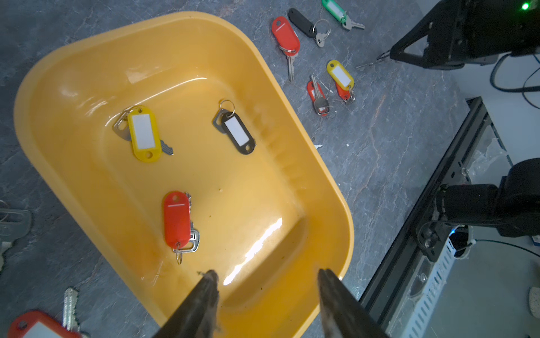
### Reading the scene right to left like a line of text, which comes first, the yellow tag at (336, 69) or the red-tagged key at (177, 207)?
The yellow tag.

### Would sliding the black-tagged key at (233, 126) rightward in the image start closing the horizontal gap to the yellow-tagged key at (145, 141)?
No.

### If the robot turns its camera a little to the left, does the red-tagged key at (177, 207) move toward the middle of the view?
Yes.

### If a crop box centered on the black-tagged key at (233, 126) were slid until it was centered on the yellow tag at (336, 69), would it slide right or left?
Right.

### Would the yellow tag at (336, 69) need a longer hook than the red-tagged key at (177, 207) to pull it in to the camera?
Yes.

